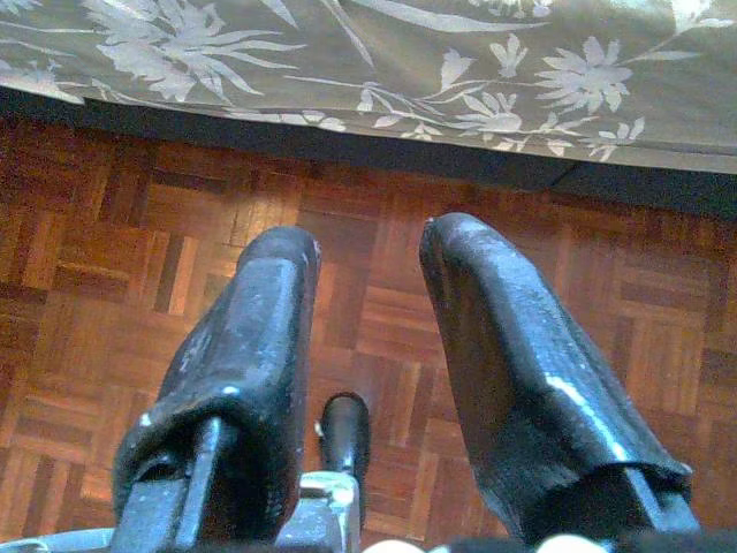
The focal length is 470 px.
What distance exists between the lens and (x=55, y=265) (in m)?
0.792

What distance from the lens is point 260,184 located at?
0.776m

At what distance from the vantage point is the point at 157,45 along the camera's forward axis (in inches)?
18.25

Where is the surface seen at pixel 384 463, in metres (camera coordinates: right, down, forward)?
(0.031, 0.299, 0.722)

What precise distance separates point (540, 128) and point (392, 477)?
1.789 ft

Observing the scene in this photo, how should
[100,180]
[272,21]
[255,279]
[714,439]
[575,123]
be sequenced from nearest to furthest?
[255,279]
[272,21]
[575,123]
[714,439]
[100,180]

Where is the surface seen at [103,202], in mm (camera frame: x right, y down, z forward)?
(-451, -122, 796)

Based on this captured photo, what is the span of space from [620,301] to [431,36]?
0.548 meters

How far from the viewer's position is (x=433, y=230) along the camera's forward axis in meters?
0.097

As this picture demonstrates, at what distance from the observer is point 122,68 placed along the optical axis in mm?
513

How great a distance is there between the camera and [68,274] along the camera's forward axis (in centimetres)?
78.8

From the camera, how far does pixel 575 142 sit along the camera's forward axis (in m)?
0.502

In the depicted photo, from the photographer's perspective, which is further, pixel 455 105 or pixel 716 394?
pixel 716 394

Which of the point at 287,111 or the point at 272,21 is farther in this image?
the point at 287,111

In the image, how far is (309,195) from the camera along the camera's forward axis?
2.527 ft

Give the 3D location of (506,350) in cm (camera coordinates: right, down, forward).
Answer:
(1.9, 1.0, 6.1)

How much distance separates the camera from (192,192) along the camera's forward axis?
0.783 meters

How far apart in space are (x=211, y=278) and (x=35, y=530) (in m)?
0.497

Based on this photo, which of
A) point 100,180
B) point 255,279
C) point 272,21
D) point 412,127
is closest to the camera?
point 255,279

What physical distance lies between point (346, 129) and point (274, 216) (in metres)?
0.255

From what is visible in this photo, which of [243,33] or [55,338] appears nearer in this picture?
[243,33]

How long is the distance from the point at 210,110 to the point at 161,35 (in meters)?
0.125

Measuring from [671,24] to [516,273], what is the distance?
0.399 m
